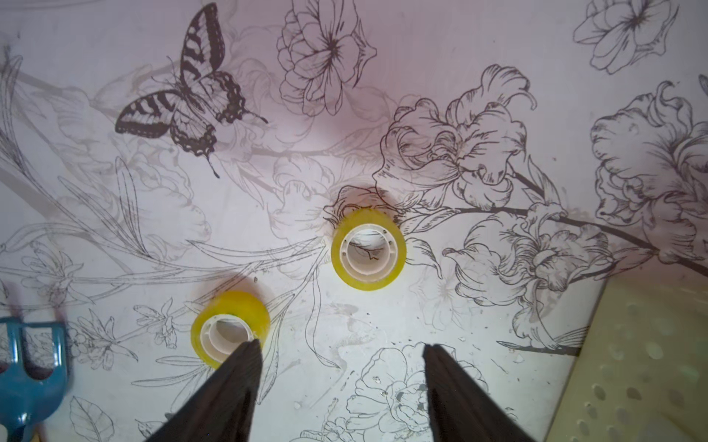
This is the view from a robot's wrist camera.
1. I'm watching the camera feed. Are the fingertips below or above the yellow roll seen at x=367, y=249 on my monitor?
Below
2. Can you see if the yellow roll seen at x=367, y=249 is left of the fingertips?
No
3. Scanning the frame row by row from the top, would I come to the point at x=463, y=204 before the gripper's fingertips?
Yes
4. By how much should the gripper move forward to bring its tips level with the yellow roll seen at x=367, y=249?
7.8 centimetres
